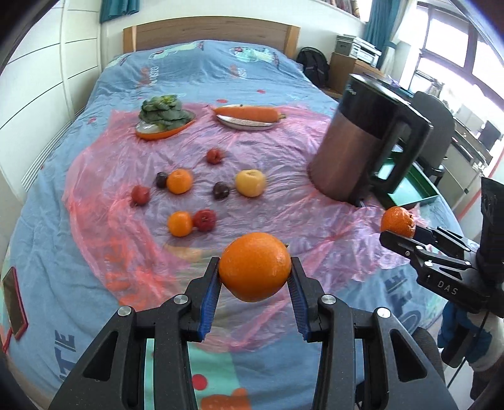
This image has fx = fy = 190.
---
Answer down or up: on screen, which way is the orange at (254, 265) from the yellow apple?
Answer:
down
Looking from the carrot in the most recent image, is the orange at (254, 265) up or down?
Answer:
down
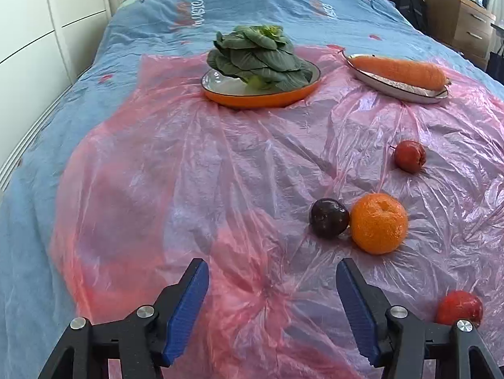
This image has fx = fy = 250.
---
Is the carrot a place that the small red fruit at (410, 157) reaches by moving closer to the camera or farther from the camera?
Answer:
farther
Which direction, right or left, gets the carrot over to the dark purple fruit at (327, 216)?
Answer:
left
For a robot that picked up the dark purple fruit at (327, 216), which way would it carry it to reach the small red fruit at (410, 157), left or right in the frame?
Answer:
right
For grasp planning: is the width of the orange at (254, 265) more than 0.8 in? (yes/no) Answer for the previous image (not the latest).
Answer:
yes
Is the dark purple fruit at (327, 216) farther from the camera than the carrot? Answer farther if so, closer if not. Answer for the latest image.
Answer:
closer
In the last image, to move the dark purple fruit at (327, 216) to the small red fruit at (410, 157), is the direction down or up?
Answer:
up
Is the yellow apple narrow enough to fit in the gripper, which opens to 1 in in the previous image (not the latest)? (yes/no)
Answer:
no
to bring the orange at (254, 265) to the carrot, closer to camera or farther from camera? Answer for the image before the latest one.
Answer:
farther
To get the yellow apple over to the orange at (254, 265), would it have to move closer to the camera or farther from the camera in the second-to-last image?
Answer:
closer
